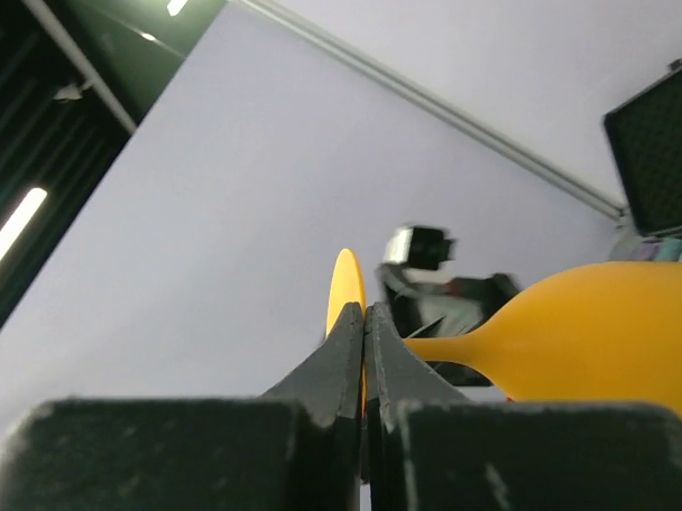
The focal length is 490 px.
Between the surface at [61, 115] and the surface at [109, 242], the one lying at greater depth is the surface at [61, 115].
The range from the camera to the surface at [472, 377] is 0.38m.
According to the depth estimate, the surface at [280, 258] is 0.94m from the camera.
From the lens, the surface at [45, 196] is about 2.62m away.
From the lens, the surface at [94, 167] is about 2.86m away.
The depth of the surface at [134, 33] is 2.04m.
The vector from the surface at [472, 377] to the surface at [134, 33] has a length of 2.17m.
